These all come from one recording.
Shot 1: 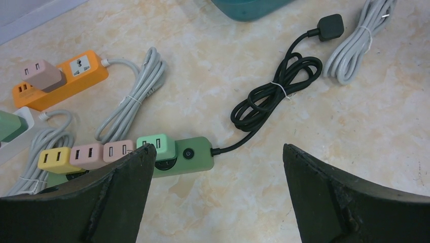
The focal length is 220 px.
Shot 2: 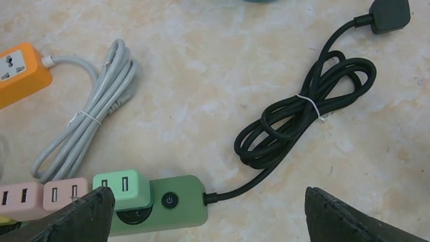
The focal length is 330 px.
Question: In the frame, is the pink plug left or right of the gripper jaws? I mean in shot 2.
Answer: Left.

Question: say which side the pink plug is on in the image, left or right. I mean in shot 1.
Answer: Left.

